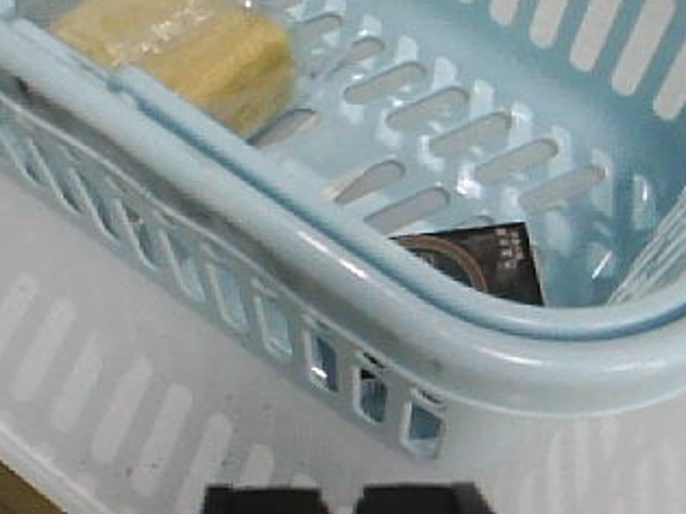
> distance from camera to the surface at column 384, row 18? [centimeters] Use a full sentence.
The surface at column 384, row 18 appears at a camera distance of 46.9 cm.
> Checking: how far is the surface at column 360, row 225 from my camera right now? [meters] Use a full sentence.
The camera is separated from the surface at column 360, row 225 by 0.218 m.
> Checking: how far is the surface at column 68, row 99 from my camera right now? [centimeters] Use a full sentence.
Looking through the camera, the surface at column 68, row 99 is about 23.0 cm away.
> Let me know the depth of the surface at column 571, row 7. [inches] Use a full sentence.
Looking through the camera, the surface at column 571, row 7 is about 16.2 in away.
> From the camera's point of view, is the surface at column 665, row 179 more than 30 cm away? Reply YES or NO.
YES.
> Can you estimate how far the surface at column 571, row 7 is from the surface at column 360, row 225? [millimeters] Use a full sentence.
The vector from the surface at column 360, row 225 to the surface at column 571, row 7 has a length of 229 mm.
